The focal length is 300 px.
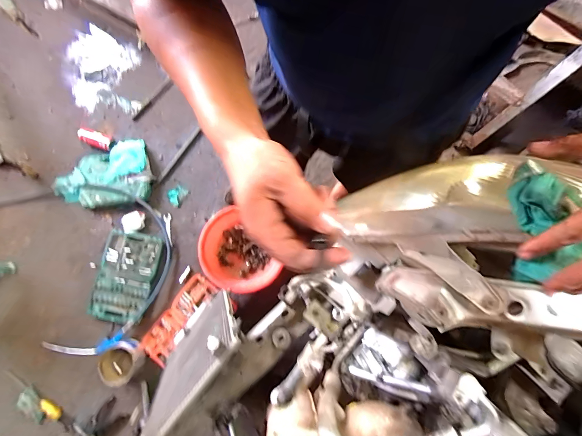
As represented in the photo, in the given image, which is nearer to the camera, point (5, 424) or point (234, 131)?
point (234, 131)

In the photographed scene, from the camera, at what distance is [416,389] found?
0.461m

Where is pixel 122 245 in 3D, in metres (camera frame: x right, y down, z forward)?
(-0.767, 0.127, 1.369)

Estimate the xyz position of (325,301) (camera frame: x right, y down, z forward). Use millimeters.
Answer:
(98, 239, 860)

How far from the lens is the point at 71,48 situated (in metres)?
1.653

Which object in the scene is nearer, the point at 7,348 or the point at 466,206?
the point at 466,206

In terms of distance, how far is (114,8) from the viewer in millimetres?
1511

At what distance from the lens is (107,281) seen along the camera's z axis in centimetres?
133.0

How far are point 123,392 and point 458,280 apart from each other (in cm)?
142.1

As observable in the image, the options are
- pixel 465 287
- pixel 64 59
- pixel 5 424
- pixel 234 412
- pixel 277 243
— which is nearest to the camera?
pixel 277 243

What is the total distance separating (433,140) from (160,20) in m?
0.445

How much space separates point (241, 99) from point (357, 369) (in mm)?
501

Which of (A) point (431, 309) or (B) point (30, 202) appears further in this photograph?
(B) point (30, 202)

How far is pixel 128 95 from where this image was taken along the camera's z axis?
5.298 ft

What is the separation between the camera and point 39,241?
136.7 cm

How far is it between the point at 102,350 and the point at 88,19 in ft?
5.566

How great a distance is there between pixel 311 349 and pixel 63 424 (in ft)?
4.455

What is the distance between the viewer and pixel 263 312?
1364mm

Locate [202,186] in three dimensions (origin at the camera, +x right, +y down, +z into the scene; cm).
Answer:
(-43.9, -15.8, 148.1)

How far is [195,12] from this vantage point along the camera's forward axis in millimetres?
347

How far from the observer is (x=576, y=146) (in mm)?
280

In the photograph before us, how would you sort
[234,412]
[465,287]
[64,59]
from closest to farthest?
1. [465,287]
2. [234,412]
3. [64,59]

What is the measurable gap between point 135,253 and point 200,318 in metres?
0.440
